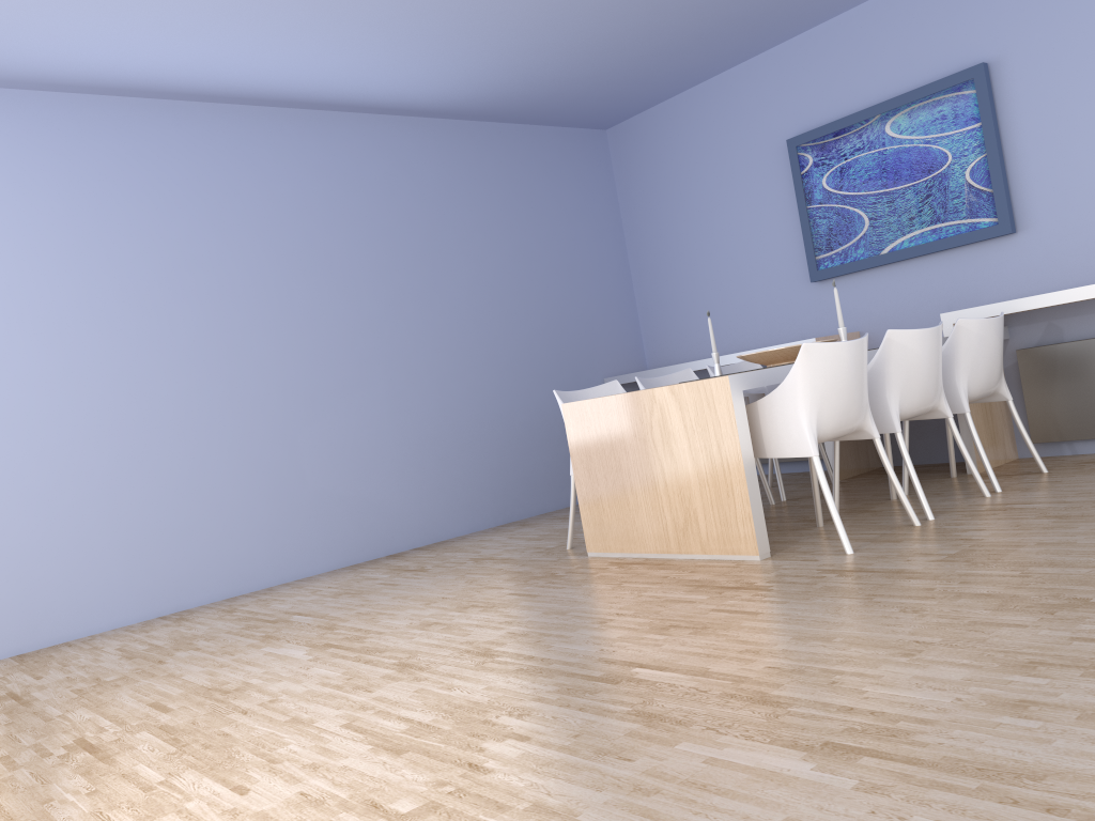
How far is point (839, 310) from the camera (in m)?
4.29
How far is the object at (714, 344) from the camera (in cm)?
490.7
